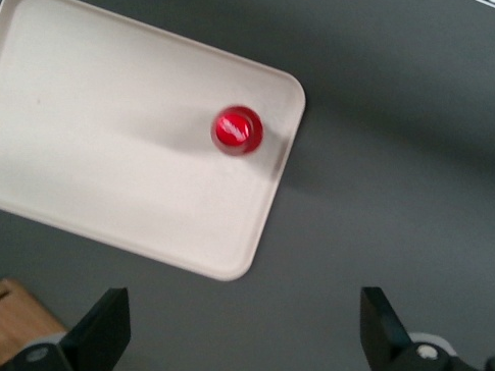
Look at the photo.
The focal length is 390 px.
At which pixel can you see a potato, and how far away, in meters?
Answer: not found
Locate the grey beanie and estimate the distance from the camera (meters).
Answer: not in view
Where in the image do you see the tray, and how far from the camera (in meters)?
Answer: x=88, y=119, 0.482m
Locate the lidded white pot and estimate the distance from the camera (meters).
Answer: not in view
